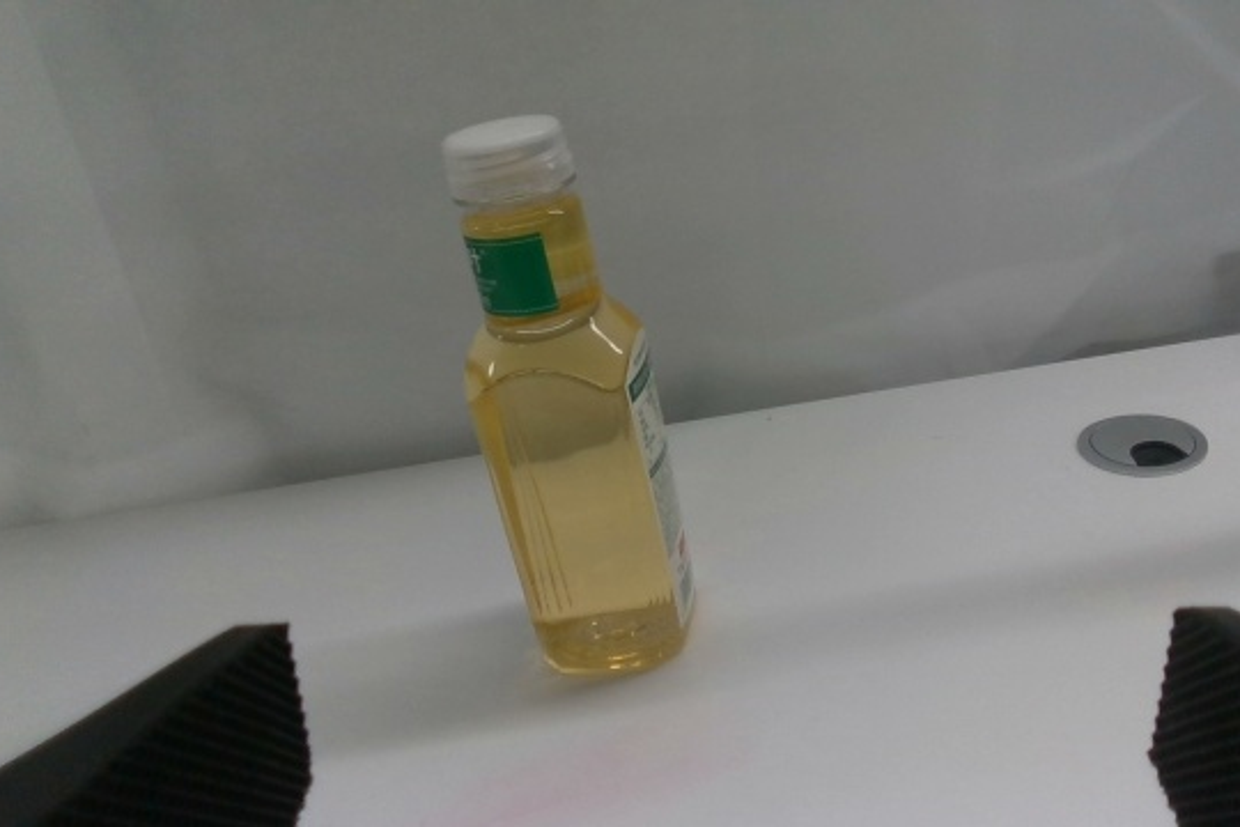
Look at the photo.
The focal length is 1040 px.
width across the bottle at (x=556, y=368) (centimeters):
6.0
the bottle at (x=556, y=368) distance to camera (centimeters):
32.9
